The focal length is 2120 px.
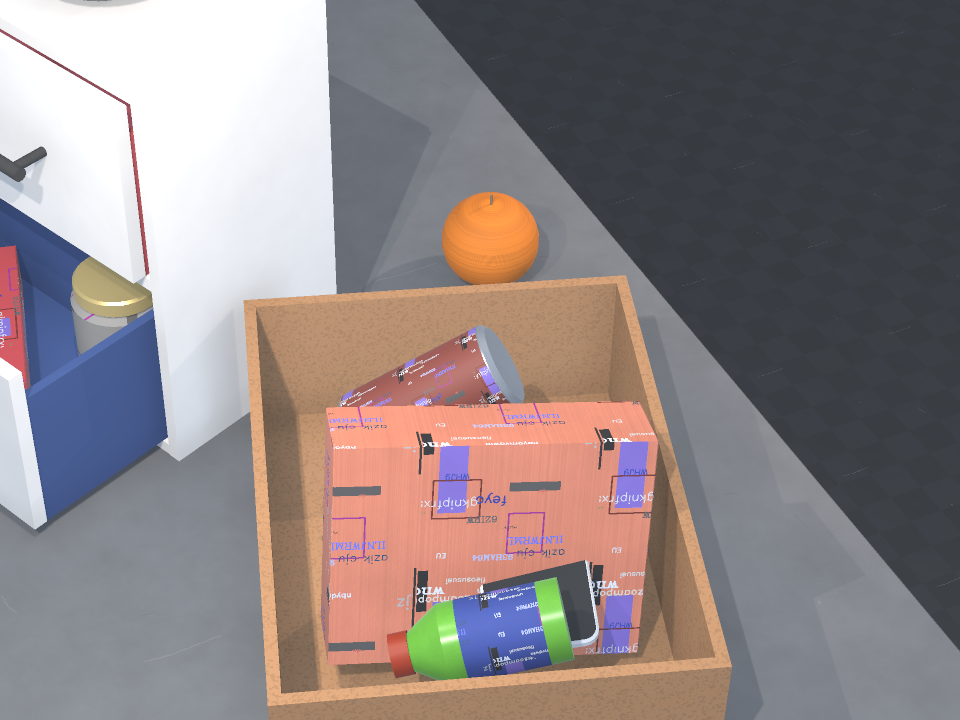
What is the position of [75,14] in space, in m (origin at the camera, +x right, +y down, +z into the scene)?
(-0.290, -0.248, 1.520)

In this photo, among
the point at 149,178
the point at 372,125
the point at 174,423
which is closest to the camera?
the point at 149,178

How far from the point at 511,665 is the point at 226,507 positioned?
338 mm

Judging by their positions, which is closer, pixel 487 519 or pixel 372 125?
pixel 487 519

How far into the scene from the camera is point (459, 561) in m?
1.455

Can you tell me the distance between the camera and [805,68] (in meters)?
3.207

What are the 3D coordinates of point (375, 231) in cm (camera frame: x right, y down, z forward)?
(-9.4, -11.5, 189.7)

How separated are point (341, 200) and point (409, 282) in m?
0.132

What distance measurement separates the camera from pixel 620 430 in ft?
4.755

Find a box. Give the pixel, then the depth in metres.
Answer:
[480, 512], 1.441 metres

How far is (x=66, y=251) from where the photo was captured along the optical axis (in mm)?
1739

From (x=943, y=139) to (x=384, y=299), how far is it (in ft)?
5.379

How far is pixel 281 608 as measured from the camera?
155.8 centimetres

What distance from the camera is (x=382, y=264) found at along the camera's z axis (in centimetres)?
186.2

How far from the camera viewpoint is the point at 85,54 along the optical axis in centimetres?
148.2

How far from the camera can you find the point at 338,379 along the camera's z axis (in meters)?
1.692

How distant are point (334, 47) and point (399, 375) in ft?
2.269

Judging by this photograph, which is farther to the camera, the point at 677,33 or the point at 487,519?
the point at 677,33
